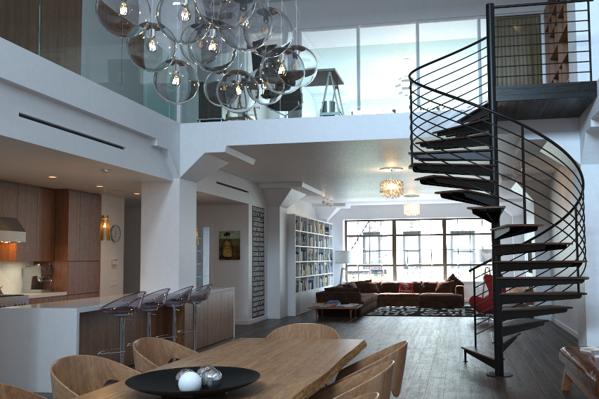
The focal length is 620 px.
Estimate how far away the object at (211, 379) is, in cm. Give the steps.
Opposite edges: (210, 366), (210, 389)
Physical size ≈ 10.4 cm
Size in the image = 389 − 366 = 23 px
Distance = focal length × physical size / size in the image = 620 × 10.4 / 23 = 280.3 cm
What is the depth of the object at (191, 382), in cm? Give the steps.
Opposite edges: (178, 381), (202, 381)
Physical size ≈ 10.4 cm
Size in the image = 202 − 178 = 24 px
Distance = focal length × physical size / size in the image = 620 × 10.4 / 24 = 268.7 cm
